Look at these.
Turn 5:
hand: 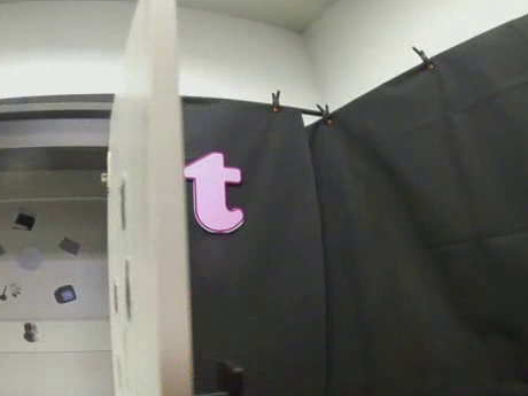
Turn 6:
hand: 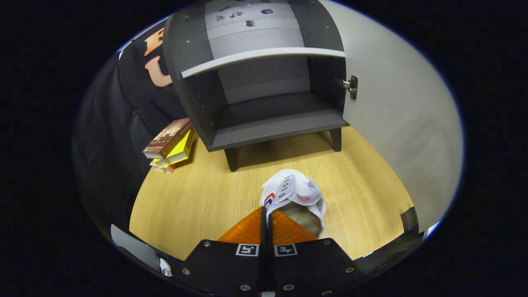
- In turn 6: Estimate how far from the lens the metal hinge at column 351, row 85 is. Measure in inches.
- 7.7 in
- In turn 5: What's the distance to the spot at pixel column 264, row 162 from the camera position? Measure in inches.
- 46.0 in
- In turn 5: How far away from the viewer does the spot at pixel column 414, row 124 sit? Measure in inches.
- 39.5 in
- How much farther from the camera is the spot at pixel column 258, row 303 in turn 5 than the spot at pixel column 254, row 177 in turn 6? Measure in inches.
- 24.8 in
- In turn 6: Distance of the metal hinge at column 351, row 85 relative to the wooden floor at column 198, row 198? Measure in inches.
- 19.5 in
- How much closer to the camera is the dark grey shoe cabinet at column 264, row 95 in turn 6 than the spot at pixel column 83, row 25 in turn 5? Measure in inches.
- 29.9 in
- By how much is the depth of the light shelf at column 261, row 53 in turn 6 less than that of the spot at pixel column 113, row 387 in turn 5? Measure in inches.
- 18.0 in
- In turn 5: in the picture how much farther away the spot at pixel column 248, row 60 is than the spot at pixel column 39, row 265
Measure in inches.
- 33.8 in
